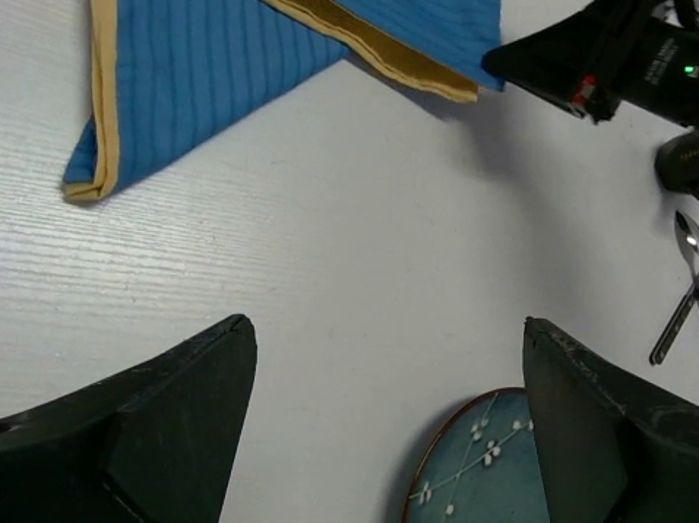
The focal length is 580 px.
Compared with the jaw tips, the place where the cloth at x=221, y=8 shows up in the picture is higher.
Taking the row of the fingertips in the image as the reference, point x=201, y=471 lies below it.
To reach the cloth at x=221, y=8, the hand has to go left.
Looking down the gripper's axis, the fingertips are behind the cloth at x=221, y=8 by 0.268 meters.
